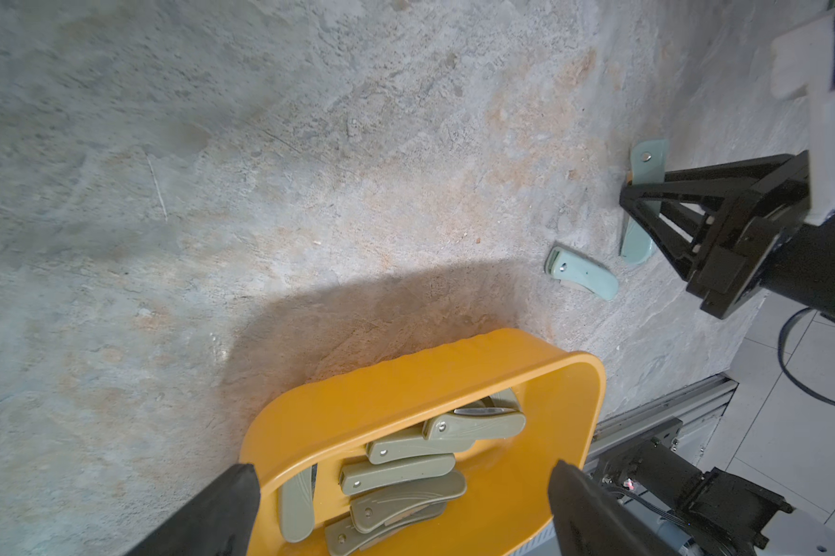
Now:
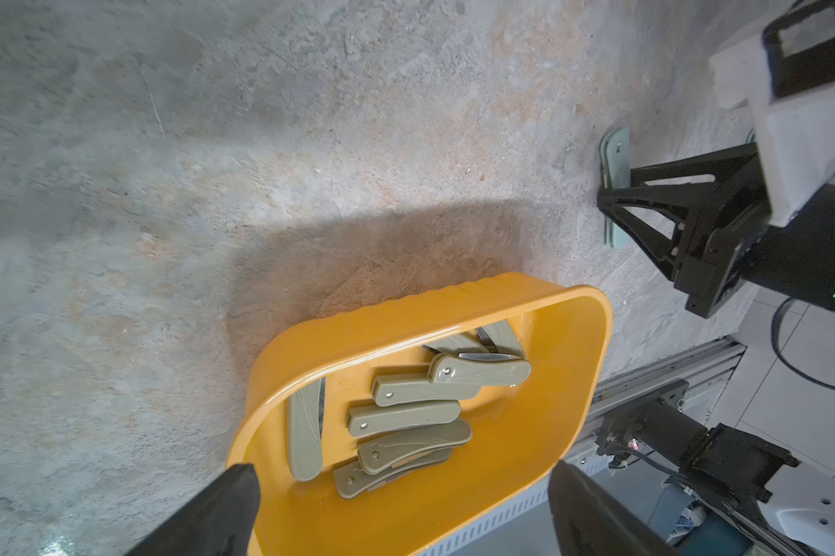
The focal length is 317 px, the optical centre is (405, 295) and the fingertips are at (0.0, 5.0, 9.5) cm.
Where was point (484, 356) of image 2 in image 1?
[479, 410]
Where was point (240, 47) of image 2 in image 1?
[245, 135]
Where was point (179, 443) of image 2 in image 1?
[167, 509]
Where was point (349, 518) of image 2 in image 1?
out of view
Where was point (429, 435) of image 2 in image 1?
[424, 489]
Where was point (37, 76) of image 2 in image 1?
[45, 170]
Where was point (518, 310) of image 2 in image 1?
[516, 380]
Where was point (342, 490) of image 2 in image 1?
[333, 550]
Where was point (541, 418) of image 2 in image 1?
[536, 470]
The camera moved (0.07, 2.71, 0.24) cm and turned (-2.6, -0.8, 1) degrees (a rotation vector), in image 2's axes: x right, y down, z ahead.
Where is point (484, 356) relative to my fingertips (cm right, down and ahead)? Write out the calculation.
In image 1: (479, 410)
Lens distortion: small, but non-square pixels can throw off triangulation
Depth by eye ≈ 24.1 cm
Right of the camera ≈ 6.0 cm
Down from the camera ≈ 4.3 cm
Offset = (right, down, depth) − fingertips = (6.0, 4.3, 24.1) − (0.0, 5.0, 9.5) = (6.0, -0.7, 14.6) cm
Between the fingers? no
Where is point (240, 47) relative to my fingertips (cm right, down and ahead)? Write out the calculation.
In image 1: (245, 135)
Lens distortion: small
With the camera's turn undone = (245, 135) rotated by (2.6, 0.8, -1) degrees = (244, 121)
Parallax in y = 121 − 47 = 74 px
Pixels from centre = 121 − 295 = -174 px
Depth = (focal length × move down − pixels from centre × move ahead) / parallax = (317 × 2.71 − (-174) × 0.24) / 74 = (859.07 − (-41.76)) / 74 = 900.83 / 74 = 12.2 cm
Right of the camera ≈ -6.4 cm
Down from the camera ≈ -9.0 cm
Offset = (right, down, depth) − fingertips = (-6.4, -9.0, 12.2) − (0.0, 5.0, 9.5) = (-6.4, -14.0, 2.7) cm
Between the fingers? no
